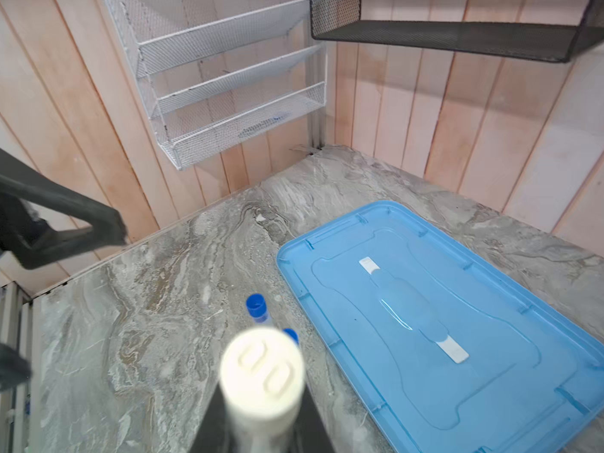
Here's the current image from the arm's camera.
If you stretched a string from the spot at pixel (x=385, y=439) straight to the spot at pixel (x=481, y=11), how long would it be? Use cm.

About 51.9 cm apart.

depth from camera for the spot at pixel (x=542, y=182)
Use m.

Close to 0.469 m.

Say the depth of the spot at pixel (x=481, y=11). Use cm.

Approximately 43.2 cm.

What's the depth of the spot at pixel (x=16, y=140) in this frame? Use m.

About 0.387 m.

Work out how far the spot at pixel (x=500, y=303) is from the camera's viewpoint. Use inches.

The spot at pixel (x=500, y=303) sits about 15.8 in away.

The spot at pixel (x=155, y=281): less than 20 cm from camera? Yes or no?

No

